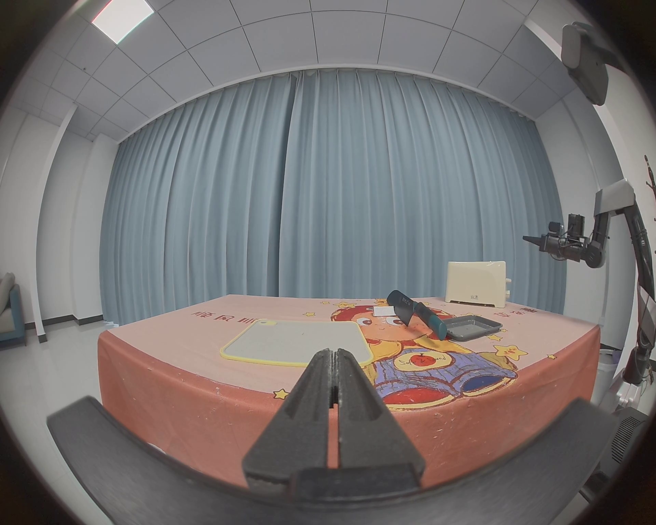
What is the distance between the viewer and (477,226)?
3.804 feet

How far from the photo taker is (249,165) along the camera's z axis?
4.112 feet

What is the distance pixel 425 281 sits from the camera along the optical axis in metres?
1.168

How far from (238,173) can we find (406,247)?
4.729 ft

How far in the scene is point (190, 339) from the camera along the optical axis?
0.916 ft

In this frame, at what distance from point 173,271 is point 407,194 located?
82.47 inches

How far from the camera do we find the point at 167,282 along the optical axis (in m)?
1.322

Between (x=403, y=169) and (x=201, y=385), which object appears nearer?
(x=201, y=385)

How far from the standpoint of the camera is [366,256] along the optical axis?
1190mm

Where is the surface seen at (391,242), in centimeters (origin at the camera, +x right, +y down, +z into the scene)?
(44.4, -14.2, 118.9)

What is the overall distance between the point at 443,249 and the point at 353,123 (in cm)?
123.3

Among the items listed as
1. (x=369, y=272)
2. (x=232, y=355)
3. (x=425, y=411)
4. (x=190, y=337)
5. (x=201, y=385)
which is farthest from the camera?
(x=369, y=272)

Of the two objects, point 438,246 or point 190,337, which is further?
point 438,246

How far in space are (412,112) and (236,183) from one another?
1.637 metres

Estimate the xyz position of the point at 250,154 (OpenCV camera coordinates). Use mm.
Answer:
(-637, -902, 1259)

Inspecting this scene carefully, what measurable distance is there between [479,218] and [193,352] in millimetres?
1799

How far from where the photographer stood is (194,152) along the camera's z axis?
4.338 feet

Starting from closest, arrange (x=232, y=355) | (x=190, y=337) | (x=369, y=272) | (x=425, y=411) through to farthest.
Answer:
(x=425, y=411), (x=232, y=355), (x=190, y=337), (x=369, y=272)

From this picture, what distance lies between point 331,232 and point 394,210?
473mm

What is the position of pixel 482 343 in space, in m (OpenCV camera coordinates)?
(0.296, 0.153, 0.252)

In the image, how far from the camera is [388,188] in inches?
47.39

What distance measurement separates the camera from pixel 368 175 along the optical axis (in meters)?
1.191

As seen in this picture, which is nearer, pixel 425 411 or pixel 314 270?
pixel 425 411
